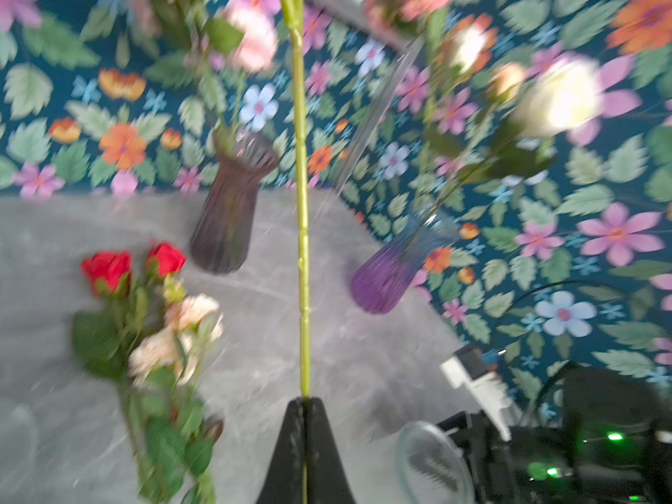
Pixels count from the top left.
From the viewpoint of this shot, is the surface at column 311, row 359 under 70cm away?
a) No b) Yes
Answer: b
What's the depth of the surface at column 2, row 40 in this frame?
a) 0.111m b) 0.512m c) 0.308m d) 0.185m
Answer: c
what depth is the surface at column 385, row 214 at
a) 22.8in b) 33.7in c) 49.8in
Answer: b
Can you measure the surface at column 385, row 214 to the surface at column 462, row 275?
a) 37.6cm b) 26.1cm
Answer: b
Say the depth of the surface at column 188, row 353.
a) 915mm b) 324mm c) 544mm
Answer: b
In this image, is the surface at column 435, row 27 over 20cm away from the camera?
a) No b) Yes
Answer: b
